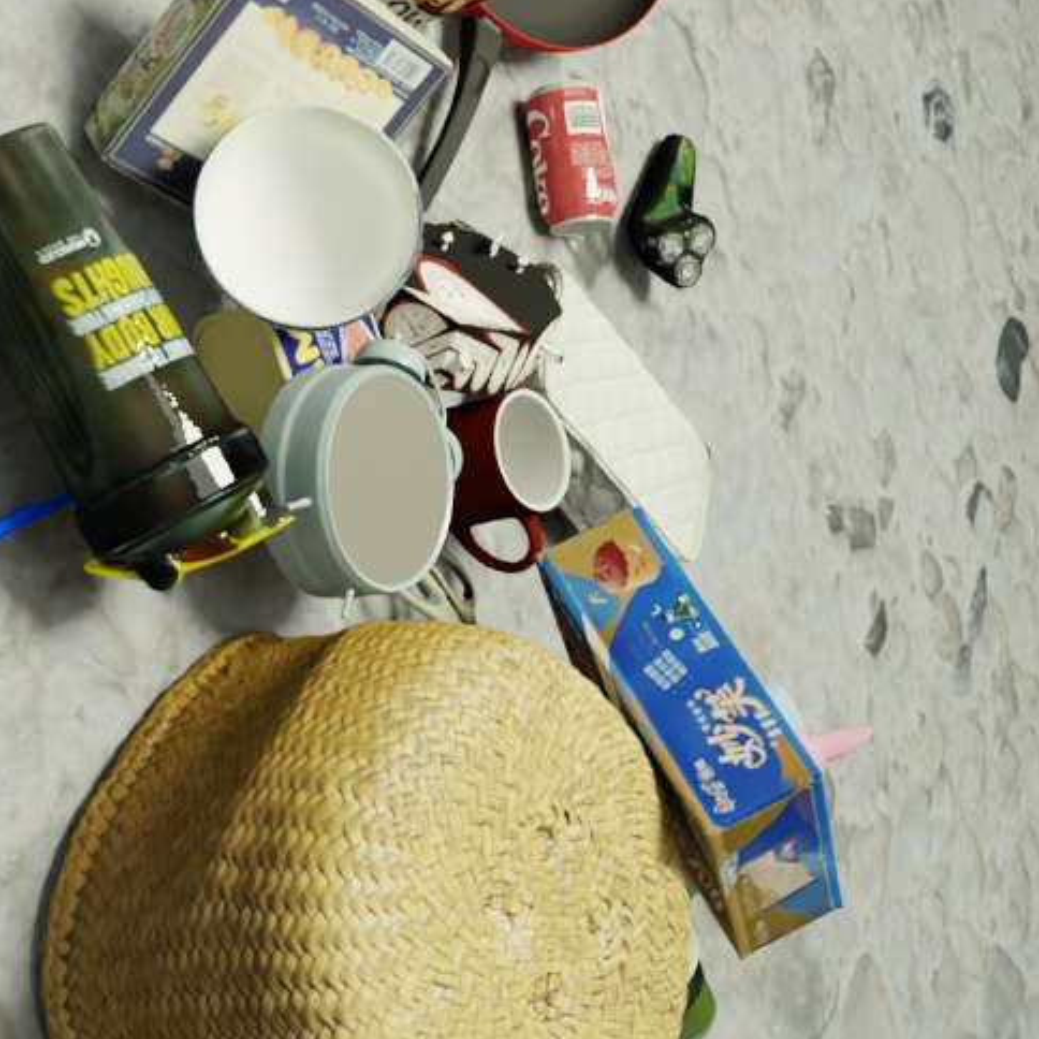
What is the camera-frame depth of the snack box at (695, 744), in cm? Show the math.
Opposite edges: (598, 526), (812, 921)
Actual size parallel to the image plane ≈ 24.9 cm
Apparent size = √((812 - 598)² + (921 - 526)²) = 449 px
Focal length ≈ 1970 px
Distance from the camera = focal length · actual size / apparent size = 1970 · 24.9 / 449 = 109.2 cm
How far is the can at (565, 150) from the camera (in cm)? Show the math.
Opposite edges: (556, 84), (583, 234)
Actual size parallel to the image plane ≈ 10.4 cm
Apparent size = √((583 - 556)² + (234 - 84)²) = 152 px
Distance from the camera = focal length · actual size / apparent size = 1970 · 10.4 / 152 = 134.8 cm
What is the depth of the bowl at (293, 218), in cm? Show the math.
Opposite edges: (191, 215), (421, 215)
Actual size parallel to the image plane ≈ 12.0 cm
Apparent size = 421 - 191 = 230 px
Distance from the camera = focal length · actual size / apparent size = 1970 · 12.0 / 230 = 102.8 cm
